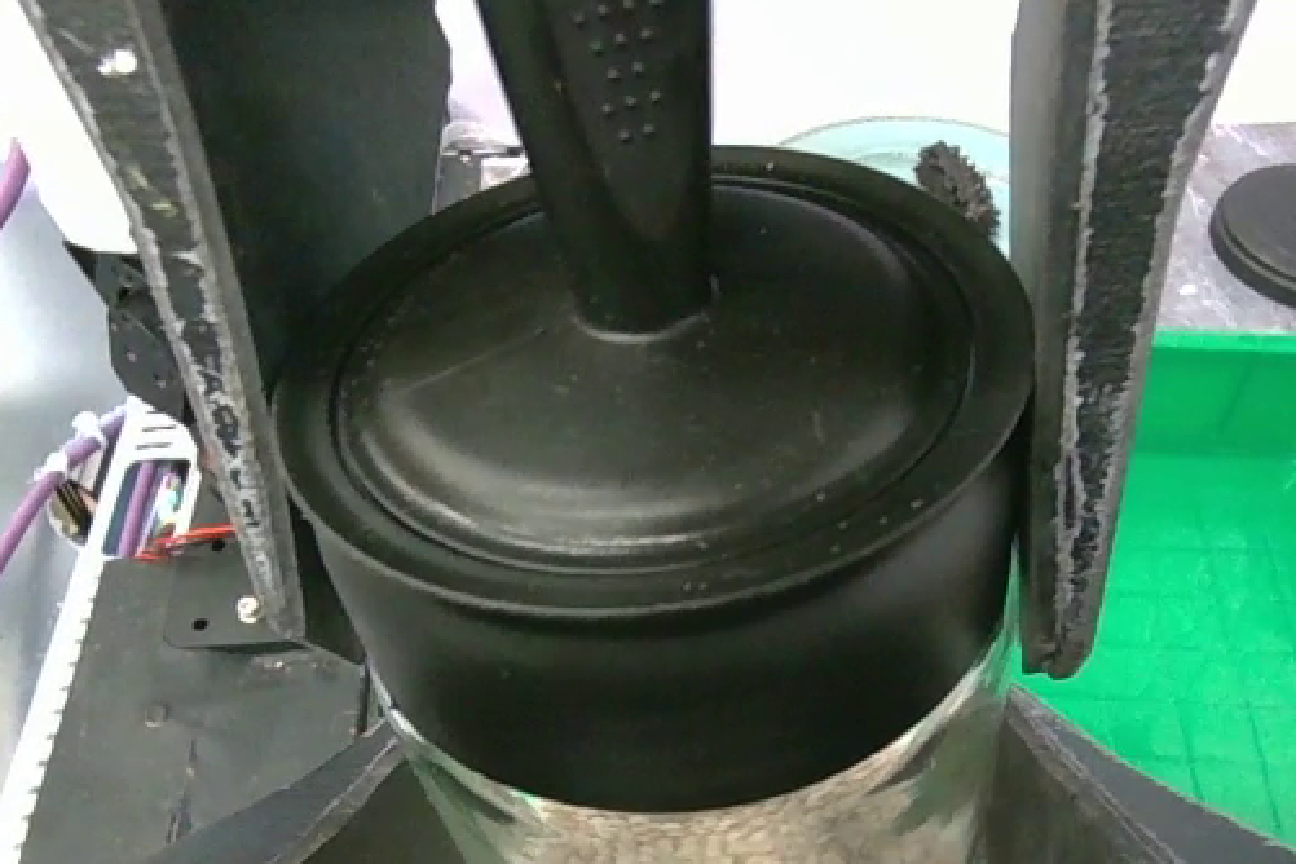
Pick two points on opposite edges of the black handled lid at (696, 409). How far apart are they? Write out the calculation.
Actual span ≈ 6.0 cm
Endpoints: (363, 266), (1009, 544)
Span in the image = √((1009 - 363)² + (544 - 266)²) = 703 px
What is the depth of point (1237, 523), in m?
0.489
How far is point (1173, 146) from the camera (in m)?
0.074
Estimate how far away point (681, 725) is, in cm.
7.9
